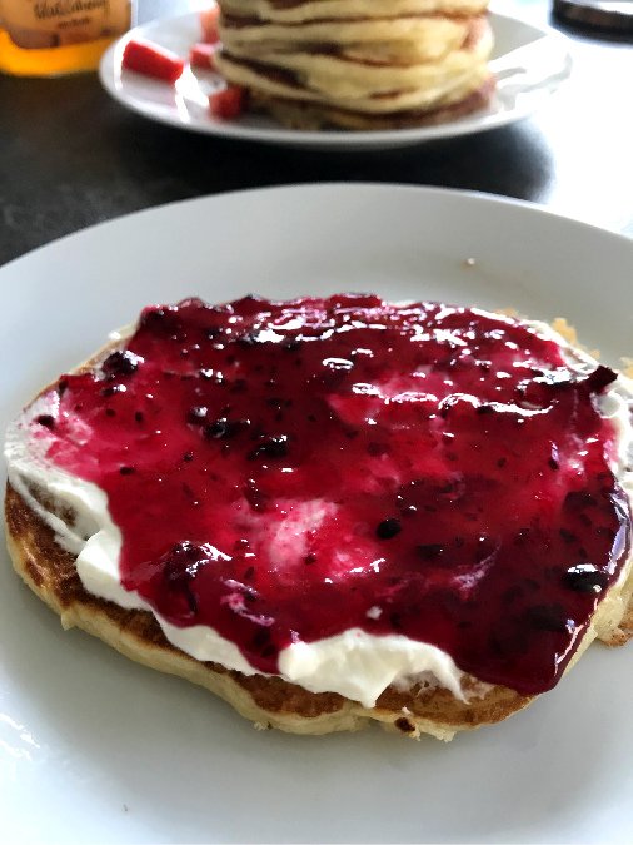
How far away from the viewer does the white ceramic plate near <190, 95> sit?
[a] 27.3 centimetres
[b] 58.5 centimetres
[b] 58.5 centimetres
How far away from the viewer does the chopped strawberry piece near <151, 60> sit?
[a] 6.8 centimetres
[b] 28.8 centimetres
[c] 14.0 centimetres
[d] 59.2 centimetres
[d] 59.2 centimetres
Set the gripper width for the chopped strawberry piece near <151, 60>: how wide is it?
1.5 centimetres
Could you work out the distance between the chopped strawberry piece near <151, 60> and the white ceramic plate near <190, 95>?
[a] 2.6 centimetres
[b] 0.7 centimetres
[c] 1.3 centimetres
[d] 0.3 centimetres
[a] 2.6 centimetres
